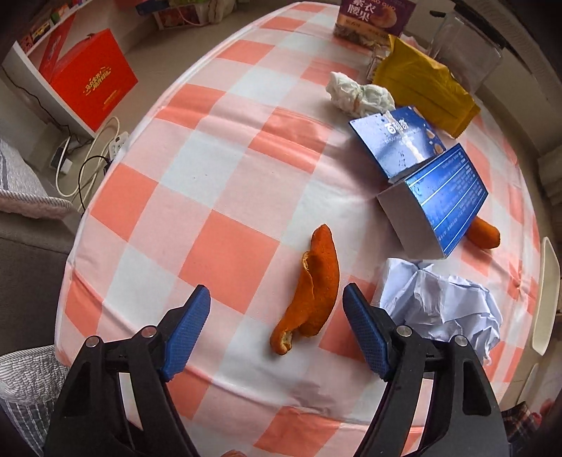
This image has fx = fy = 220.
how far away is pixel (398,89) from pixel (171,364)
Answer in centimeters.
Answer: Approximately 27.1 cm
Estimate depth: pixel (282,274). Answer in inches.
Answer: Approximately 5.7 in
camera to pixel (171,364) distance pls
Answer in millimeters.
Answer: Approximately 61 mm
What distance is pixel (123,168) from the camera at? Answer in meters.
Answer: Approximately 0.159 m
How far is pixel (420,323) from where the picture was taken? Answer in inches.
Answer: Approximately 3.9 in
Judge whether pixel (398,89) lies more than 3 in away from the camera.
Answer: Yes
